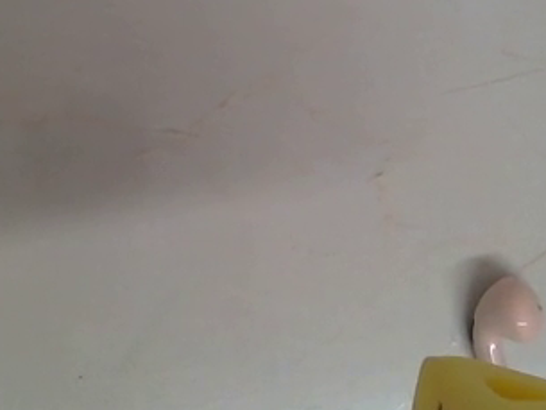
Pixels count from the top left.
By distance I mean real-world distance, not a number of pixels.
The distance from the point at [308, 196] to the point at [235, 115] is 1.0 in.
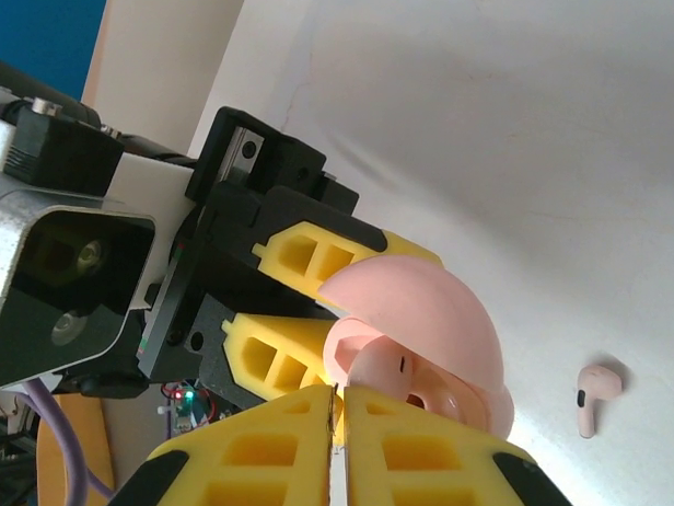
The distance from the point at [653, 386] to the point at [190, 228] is 7.7 in.
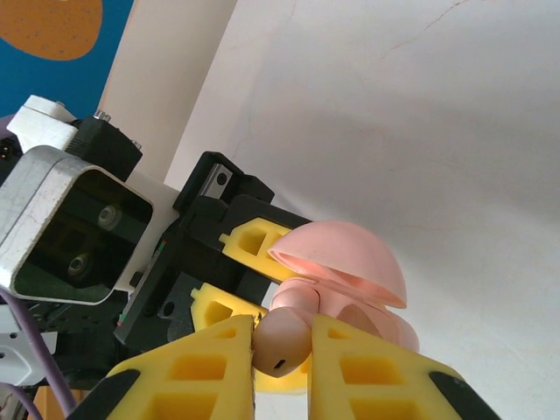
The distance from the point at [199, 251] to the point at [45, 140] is 2.8 in.
